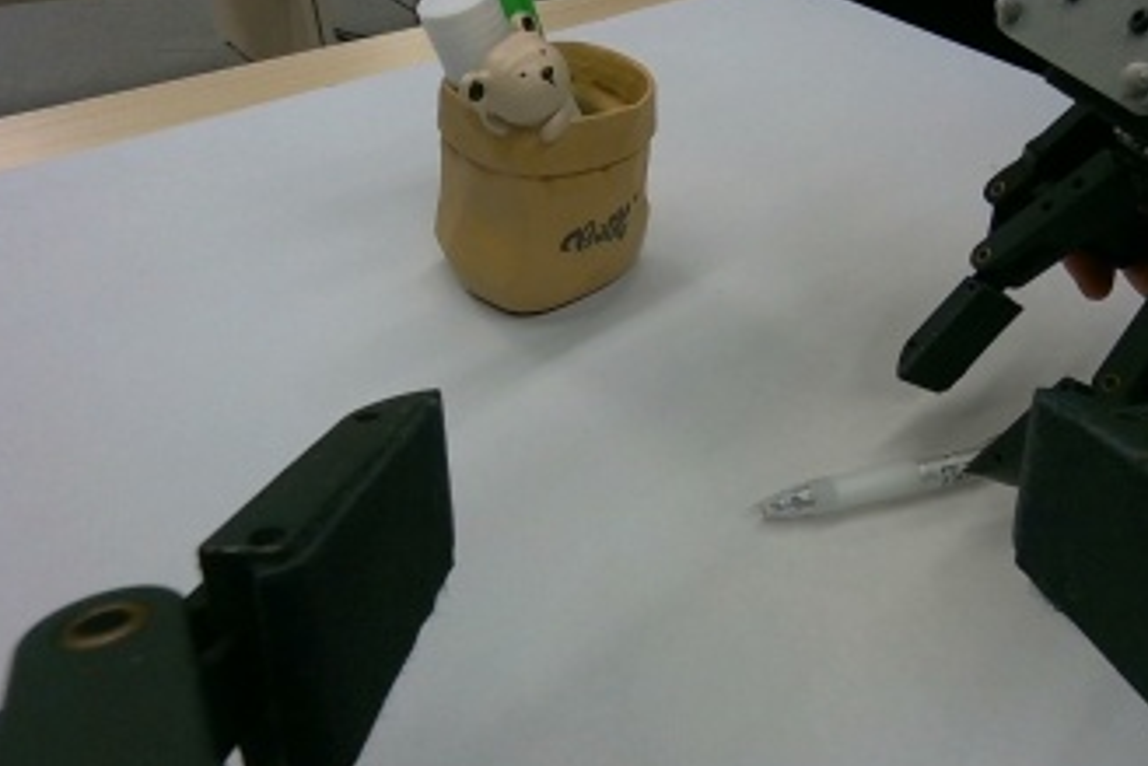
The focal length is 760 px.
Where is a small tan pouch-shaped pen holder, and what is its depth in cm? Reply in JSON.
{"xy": [544, 204], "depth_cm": 26.2}
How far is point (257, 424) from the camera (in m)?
0.242
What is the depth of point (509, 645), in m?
0.199
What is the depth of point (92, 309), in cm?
27.1
